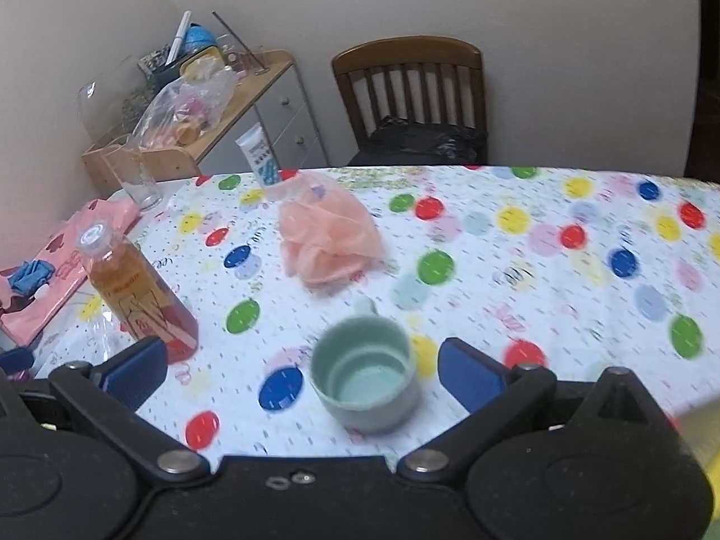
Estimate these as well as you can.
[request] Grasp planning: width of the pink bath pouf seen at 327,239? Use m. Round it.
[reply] 0.10
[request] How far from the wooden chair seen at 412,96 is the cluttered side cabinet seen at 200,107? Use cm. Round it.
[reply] 61
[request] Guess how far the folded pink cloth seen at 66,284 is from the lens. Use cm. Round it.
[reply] 64
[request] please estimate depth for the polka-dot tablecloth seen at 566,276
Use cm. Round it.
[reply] 37
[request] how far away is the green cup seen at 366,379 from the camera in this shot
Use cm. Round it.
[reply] 35
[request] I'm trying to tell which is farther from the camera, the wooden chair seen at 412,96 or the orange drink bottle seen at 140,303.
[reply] wooden chair
